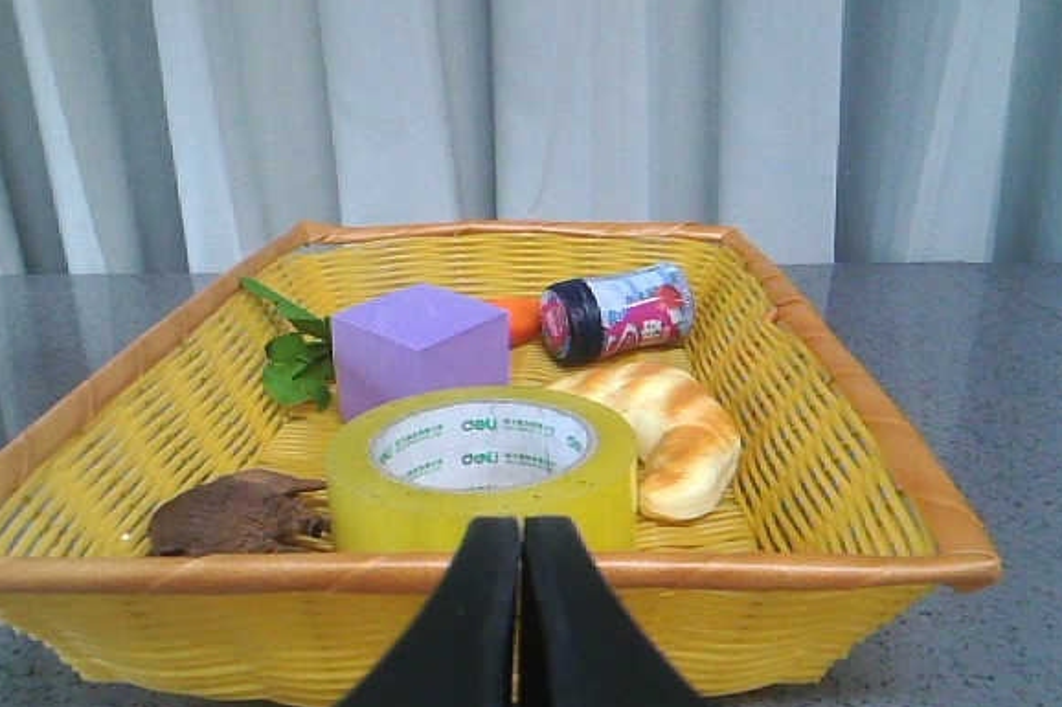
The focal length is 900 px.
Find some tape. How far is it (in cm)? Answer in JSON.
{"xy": [430, 461], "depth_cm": 35.1}
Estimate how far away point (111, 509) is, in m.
0.303
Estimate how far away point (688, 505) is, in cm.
34.4
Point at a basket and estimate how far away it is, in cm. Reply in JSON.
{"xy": [840, 522], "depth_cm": 28.8}
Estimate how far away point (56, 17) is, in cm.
66.5
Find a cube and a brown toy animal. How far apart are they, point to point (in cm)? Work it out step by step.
Cube: pixel (419, 338), depth: about 39.4 cm
Brown toy animal: pixel (243, 513), depth: about 31.0 cm
Offset across the image: about 8.0 cm
Depth offset = 39.4 - 31.0 = 8.4 cm
Distance = sqrt(offset across the image^2 + depth offset^2) = sqrt(8.0^2 + 8.4^2) = 11.6 cm
